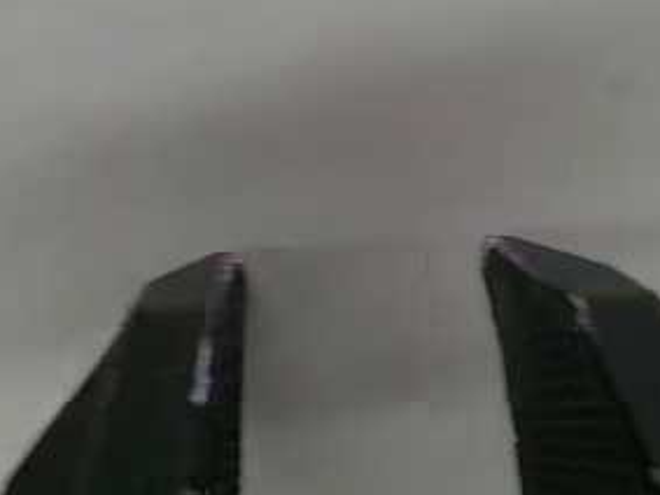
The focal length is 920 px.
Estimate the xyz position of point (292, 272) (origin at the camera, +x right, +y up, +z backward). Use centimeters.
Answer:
(-0.4, -0.3, -10.1)

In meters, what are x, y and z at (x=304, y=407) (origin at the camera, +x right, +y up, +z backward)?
(-0.003, -0.017, -0.099)

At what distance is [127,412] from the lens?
6.9 centimetres

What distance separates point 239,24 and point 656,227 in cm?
5.3

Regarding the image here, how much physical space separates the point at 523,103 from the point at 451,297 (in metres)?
0.02

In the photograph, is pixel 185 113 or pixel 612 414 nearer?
pixel 612 414

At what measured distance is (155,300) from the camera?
81 mm

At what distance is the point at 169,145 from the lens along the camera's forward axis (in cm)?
10.0

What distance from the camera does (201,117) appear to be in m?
0.10

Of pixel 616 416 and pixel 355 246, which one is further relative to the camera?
pixel 355 246

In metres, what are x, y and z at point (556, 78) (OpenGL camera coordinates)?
(0.026, 0.019, -0.105)

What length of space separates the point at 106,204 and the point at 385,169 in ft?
0.10

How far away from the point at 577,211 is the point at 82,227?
56 mm

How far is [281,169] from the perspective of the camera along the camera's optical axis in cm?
10.1

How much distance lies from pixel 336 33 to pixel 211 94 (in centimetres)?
1.6

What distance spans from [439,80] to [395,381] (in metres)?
0.03

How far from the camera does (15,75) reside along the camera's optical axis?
0.321 feet

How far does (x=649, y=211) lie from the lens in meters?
0.11

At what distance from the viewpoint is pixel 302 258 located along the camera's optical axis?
102 mm

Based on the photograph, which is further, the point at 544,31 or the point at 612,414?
the point at 544,31

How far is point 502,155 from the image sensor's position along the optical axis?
10.5 centimetres
